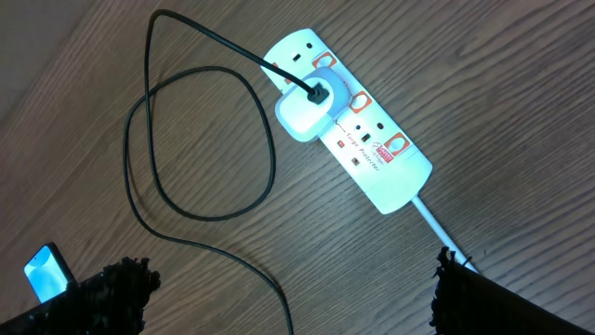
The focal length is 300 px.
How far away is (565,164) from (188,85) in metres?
0.404

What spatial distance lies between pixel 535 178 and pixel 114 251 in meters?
0.511

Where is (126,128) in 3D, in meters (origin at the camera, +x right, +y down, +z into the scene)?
(-0.228, -0.050, 0.408)

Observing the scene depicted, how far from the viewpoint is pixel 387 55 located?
307 mm

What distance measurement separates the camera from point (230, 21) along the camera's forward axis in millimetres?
359

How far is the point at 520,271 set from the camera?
0.909ft

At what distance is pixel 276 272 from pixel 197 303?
122 millimetres

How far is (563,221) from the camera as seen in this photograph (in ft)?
0.872

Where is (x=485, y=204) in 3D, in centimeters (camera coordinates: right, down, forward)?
(18.1, 3.6, 28.4)

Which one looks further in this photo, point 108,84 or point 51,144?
point 51,144

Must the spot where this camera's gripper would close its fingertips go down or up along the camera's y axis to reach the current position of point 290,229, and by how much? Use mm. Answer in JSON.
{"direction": "down", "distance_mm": 37}

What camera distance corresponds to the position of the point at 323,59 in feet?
0.994

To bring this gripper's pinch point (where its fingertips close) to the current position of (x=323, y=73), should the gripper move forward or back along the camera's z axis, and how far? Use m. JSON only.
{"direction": "forward", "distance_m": 0.175}

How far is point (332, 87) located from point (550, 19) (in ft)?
0.664

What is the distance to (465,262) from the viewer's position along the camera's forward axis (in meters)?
0.288

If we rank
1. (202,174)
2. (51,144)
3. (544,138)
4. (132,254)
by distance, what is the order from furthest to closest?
(51,144) > (132,254) > (202,174) > (544,138)

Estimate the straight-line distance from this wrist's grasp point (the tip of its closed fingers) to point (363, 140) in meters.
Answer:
0.215

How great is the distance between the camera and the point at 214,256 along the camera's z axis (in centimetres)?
37.5

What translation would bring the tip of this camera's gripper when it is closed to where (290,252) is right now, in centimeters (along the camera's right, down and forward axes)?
(-0.5, 6.4, 25.0)

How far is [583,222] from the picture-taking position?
262 millimetres

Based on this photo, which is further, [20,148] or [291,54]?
[20,148]

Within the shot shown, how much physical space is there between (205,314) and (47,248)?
0.278 meters

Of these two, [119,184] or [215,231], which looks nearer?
[215,231]

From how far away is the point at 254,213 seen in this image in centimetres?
35.7

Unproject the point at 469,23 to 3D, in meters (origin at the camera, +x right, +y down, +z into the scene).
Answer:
(0.166, -0.135, 0.283)

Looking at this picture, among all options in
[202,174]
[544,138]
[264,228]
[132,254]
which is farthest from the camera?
[132,254]

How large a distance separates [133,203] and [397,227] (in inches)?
12.95
